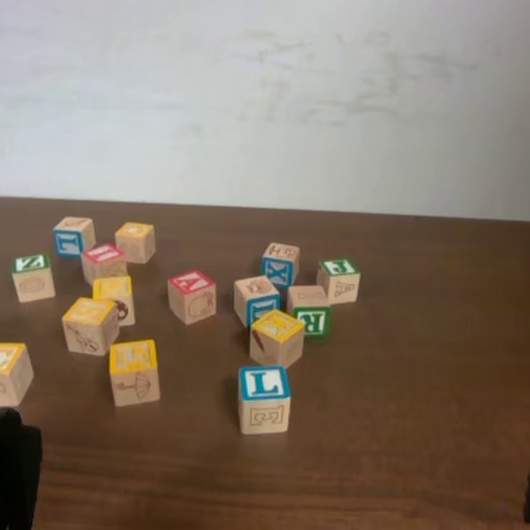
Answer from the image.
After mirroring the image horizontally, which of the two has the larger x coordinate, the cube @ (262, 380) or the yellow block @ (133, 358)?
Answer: the yellow block
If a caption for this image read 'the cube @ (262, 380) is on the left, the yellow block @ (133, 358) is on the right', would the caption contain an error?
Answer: yes
